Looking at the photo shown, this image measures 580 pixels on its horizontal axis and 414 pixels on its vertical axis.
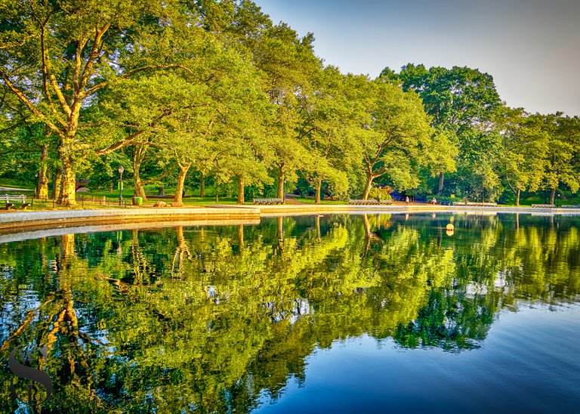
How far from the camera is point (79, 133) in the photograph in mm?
37719

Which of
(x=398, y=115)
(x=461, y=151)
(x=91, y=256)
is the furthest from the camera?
(x=461, y=151)

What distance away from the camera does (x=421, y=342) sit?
8.48 metres

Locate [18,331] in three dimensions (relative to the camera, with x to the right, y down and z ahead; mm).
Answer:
(-5279, 2415, 8172)

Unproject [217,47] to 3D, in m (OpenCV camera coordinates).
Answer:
(-5.78, -12.66, 33.31)

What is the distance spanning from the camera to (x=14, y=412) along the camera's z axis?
5508mm

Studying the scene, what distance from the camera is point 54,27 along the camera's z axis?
30938 millimetres

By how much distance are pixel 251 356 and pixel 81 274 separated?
329 inches

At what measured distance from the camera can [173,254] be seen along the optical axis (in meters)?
17.5

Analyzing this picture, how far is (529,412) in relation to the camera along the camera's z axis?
587 centimetres

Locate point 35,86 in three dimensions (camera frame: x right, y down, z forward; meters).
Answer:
(-21.98, -10.39, 36.25)

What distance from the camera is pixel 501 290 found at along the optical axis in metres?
12.9

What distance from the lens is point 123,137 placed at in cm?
3916

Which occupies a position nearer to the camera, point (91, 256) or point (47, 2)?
point (91, 256)

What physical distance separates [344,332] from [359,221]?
29.4 meters

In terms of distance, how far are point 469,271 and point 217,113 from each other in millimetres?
28256

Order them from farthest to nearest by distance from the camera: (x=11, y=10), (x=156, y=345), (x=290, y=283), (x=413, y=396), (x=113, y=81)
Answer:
(x=113, y=81) → (x=11, y=10) → (x=290, y=283) → (x=156, y=345) → (x=413, y=396)

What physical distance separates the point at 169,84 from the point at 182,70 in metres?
5.26

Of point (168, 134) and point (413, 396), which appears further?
point (168, 134)

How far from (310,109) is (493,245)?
33699 mm

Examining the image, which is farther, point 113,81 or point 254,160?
point 254,160

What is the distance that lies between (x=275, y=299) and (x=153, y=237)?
1366 cm

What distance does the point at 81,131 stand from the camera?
37875 millimetres
